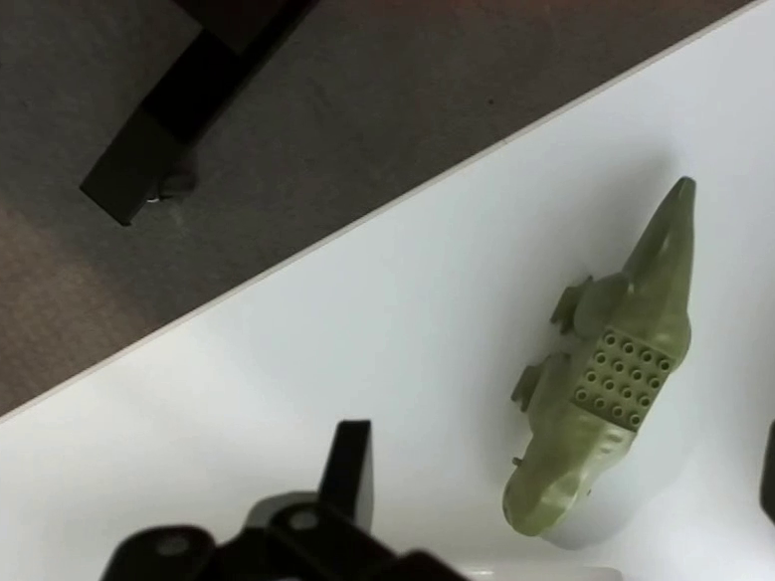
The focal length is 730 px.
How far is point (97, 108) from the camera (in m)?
1.000
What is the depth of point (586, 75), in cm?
97.8
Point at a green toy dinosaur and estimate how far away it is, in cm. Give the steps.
Position in the image: (587, 391)
Edge pixels: (505, 518), (693, 211)
Apparent size = sqrt((693 - 505)^2 + (518 - 211)^2) = 360 px
Physical size ≈ 15.0 cm
Distance = focal length * physical size / apparent size = 730 * 15.0 / 360 = 30.4 cm
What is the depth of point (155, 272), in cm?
104.9
